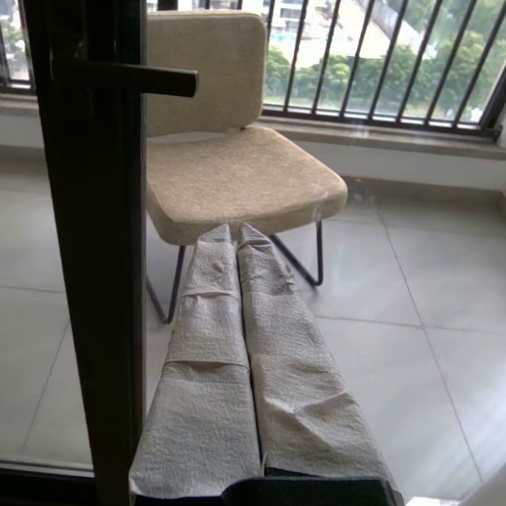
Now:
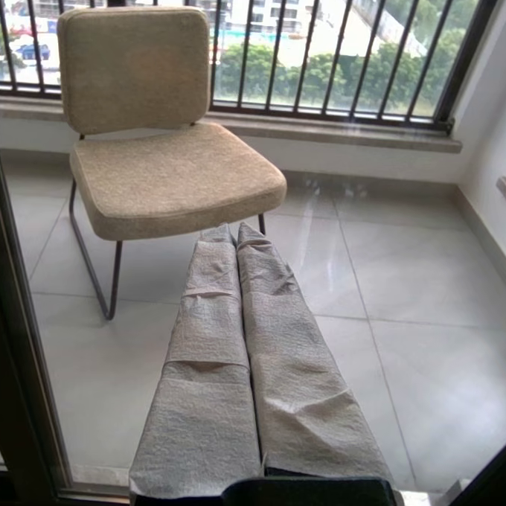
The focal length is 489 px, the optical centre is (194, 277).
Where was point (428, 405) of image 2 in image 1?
[491, 415]
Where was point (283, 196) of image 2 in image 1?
[343, 202]
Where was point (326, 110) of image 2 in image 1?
[372, 115]
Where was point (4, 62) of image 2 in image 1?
hidden
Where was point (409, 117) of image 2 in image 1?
[456, 124]
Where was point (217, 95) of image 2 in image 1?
[264, 99]
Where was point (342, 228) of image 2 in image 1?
[389, 234]
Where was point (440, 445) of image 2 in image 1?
out of view
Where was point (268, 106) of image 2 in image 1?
[314, 110]
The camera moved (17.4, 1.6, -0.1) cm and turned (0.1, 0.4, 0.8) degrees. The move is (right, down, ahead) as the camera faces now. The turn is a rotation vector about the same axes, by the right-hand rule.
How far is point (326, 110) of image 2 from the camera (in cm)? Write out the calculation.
Match in image 1: (372, 115)
Lens distortion: small
With the camera's turn undone = (372, 115) rotated by (-0.1, -0.4, -0.8) degrees = (366, 114)
Disparity in x = 366 − 326 = 40 px
Pixels from centre = 366 − 194 = 172 px
Depth = (focal length × move right − pixels from centre × move ahead) ÷ disparity = (489 × 17.4 − 172 × (-0.1)) ÷ 40 = (8508.6 − (-17.2)) ÷ 40 = 8525.8 ÷ 40 = 213.1 cm
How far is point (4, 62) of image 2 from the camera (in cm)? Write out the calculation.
Match in image 1: hidden, so can't triangulate
Estimated depth ≈ 209.1 cm
